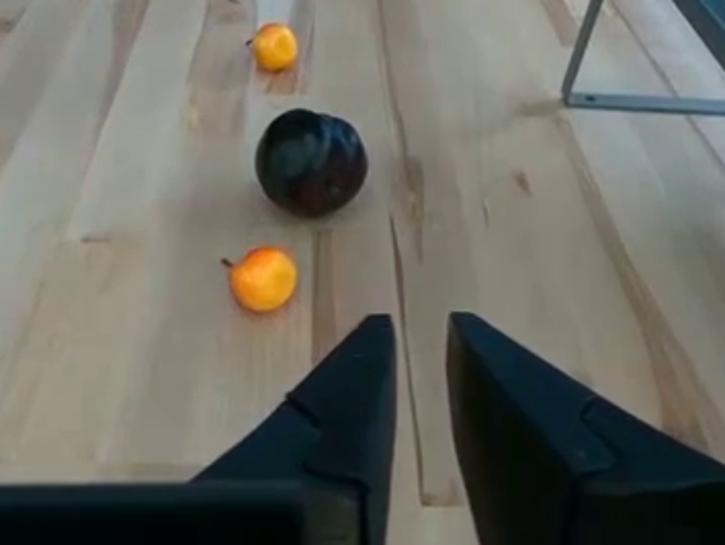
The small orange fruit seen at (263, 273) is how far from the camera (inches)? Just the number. 12.4
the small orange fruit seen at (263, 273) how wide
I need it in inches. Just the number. 1.2
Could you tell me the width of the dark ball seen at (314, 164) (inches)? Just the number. 2.3
